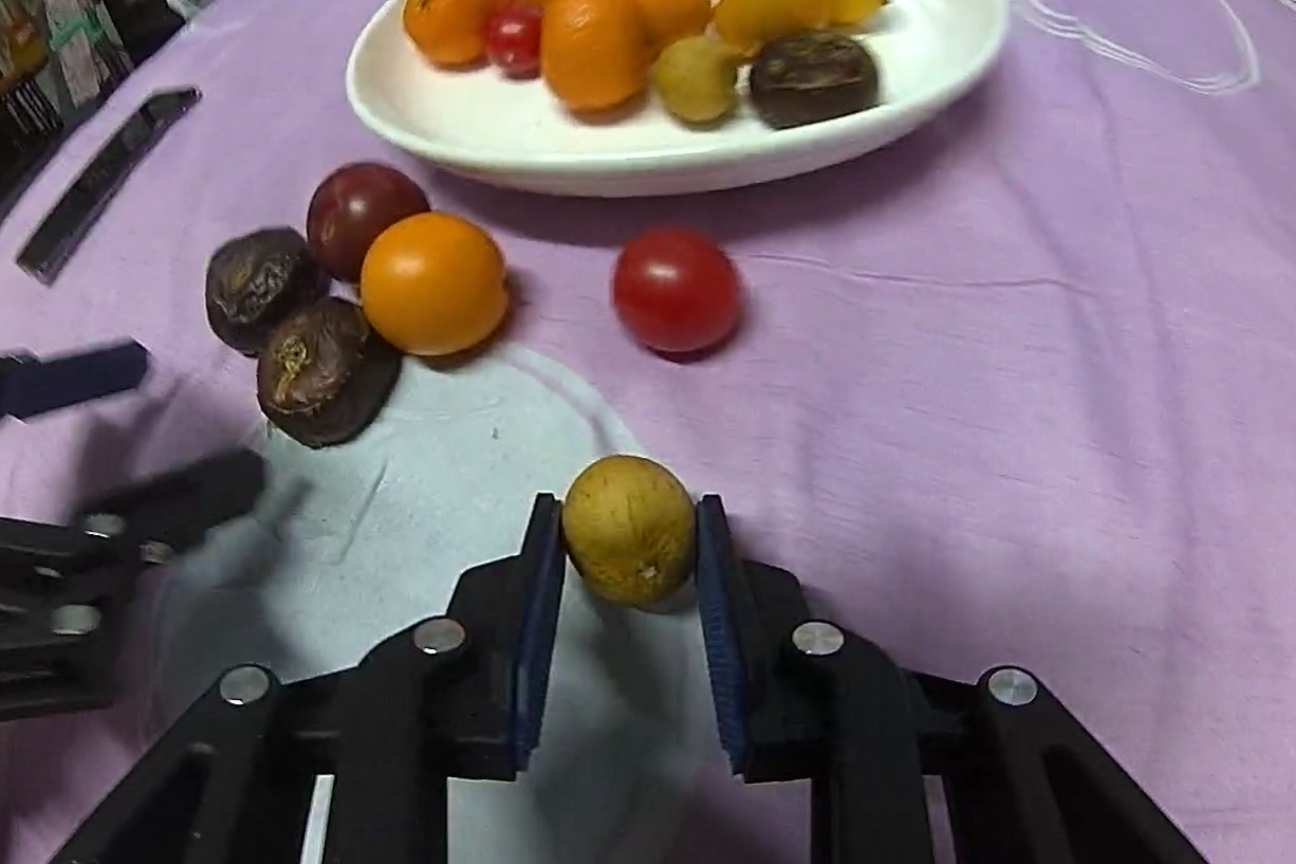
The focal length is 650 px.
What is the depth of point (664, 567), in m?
0.110
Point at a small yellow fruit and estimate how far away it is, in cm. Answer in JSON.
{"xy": [629, 529], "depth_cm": 10.8}
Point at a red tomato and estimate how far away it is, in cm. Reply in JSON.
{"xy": [677, 291], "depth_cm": 14.7}
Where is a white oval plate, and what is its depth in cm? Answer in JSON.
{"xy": [921, 52], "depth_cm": 20.5}
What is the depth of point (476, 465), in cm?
15.4
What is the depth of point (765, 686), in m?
0.071
